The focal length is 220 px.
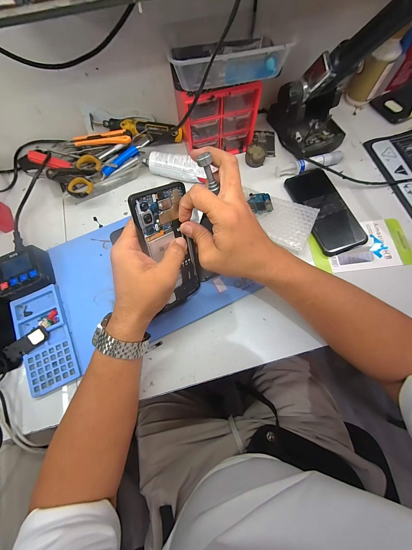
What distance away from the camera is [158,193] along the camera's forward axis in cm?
24.5

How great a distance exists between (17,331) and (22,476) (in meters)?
0.208

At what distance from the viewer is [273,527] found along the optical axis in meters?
0.230

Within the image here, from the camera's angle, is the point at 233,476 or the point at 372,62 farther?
the point at 372,62

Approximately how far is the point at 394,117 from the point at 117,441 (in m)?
0.761

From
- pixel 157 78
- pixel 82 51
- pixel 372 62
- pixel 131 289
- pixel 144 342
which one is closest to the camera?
pixel 131 289

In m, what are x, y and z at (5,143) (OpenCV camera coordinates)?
(-0.380, -0.248, 0.414)

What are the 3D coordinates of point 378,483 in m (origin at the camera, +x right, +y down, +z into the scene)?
(0.299, 0.361, 0.378)

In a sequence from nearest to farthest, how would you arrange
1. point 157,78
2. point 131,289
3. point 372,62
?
point 131,289 → point 157,78 → point 372,62

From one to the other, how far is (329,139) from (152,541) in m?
0.776

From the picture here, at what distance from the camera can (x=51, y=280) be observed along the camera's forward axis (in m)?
0.348

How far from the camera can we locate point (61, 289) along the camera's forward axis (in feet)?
1.156

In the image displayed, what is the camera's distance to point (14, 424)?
0.979 feet

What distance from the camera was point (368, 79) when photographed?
0.440 metres

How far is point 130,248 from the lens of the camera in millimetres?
237

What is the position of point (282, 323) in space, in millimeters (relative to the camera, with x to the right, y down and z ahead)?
(118, 75, 339)

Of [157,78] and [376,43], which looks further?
[157,78]

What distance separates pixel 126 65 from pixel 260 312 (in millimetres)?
453

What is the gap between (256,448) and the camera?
408 millimetres

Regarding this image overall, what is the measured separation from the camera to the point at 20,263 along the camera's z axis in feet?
1.109

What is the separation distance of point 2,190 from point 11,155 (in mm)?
74

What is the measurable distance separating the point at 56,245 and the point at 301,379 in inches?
21.78

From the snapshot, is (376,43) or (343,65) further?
(343,65)
